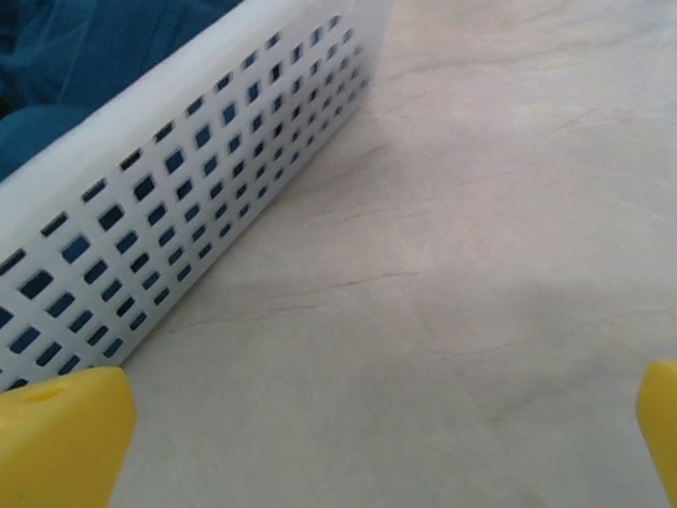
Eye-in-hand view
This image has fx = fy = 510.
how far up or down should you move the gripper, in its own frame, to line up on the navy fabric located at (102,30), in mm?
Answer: up by 50 mm
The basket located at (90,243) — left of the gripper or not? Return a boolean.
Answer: true
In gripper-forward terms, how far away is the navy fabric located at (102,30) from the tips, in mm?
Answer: 98 mm
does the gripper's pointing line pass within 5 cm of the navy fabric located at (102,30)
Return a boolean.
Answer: false
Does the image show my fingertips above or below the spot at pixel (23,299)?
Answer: below
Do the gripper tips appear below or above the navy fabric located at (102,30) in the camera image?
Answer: below
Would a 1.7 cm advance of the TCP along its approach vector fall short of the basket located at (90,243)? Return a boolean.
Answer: true
